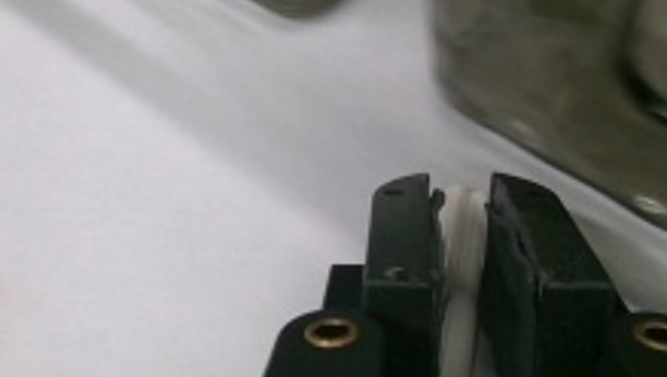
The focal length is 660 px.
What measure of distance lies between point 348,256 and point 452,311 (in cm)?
2.5

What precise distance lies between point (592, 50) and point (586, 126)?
0.057 feet

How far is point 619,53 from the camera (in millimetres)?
79

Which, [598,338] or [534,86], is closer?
[598,338]

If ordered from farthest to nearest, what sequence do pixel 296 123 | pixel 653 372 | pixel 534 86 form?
1. pixel 296 123
2. pixel 534 86
3. pixel 653 372

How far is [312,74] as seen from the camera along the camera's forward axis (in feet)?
0.430

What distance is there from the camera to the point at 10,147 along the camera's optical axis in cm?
13.7

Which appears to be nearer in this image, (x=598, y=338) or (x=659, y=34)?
(x=598, y=338)

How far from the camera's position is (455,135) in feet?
0.393

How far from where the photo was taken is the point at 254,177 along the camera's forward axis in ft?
0.407

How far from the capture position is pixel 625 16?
0.073m

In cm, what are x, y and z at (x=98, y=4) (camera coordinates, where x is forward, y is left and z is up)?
(14.8, 5.1, 4.0)

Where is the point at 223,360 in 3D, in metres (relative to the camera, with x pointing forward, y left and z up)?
(0.111, 0.018, -0.028)

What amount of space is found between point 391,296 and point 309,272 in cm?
4.5

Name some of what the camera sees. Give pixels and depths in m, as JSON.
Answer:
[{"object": "thin white stick", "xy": [461, 272], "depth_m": 0.096}]

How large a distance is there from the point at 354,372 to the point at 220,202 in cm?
6.6

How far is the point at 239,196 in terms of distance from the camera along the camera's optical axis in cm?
12.3

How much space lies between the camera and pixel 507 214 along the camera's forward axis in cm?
8.6
